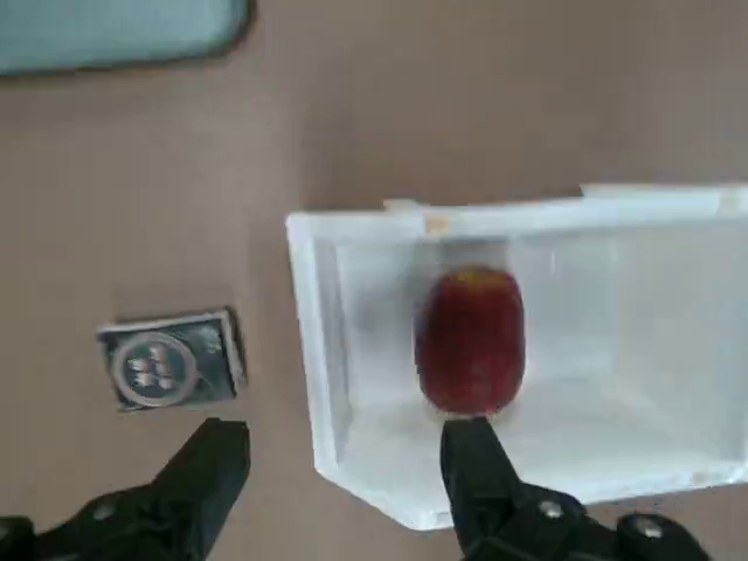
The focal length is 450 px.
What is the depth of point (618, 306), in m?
0.319
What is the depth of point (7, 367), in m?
0.287
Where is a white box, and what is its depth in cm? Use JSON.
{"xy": [629, 406], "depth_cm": 29.4}
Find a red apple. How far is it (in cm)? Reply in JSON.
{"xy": [471, 320], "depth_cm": 24.7}
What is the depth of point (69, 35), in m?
0.251
